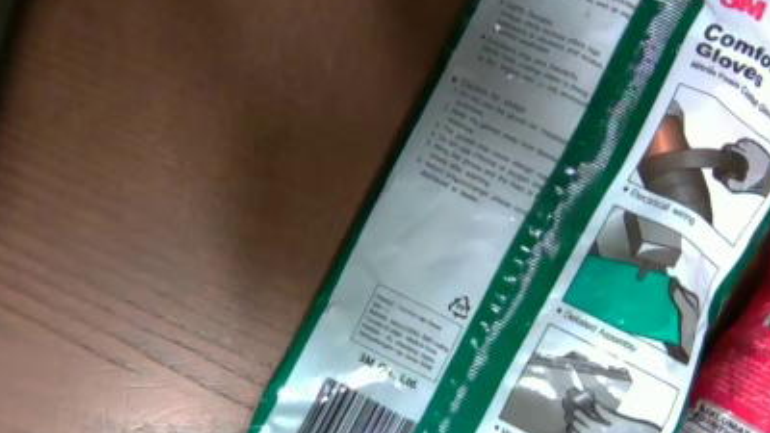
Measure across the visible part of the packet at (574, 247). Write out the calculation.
True size ≈ 12.4 cm
Endpoints: (396, 155), (711, 318)
Size in pixels = √((711 − 396)² + (318 − 155)²) = 355 px
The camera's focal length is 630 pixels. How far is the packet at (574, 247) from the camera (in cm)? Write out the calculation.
Depth = focal length × true size ÷ size in pixels = 630 × 12.4 ÷ 355 = 22.0 cm
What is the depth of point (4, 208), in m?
0.230
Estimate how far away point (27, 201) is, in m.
0.230
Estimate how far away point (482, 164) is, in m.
0.222
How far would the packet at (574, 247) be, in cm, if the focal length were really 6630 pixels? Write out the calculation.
Depth = focal length × true size ÷ size in pixels = 6630 × 12.4 ÷ 355 = 231.6 cm
